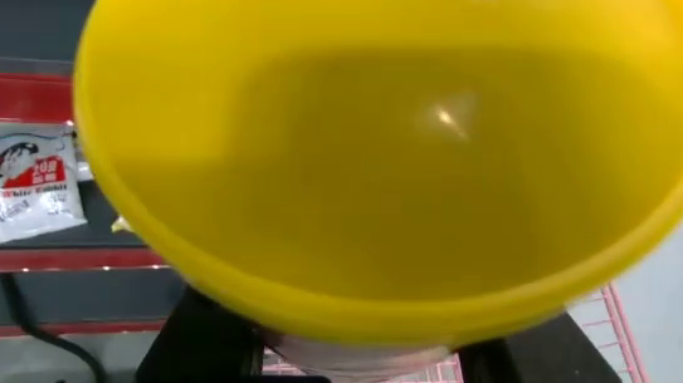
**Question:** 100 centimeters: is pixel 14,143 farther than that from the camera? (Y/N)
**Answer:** N.

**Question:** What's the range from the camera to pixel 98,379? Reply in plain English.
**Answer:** It's roughly 94 centimeters from the lens.

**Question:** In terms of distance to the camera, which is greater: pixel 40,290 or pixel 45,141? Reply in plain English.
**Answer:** Pixel 40,290 is further.

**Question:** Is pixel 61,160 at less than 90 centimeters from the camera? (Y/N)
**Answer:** Y.

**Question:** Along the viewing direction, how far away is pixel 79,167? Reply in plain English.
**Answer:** 65 centimeters, roughly.

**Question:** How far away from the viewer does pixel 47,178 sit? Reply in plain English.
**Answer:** 63 centimeters.

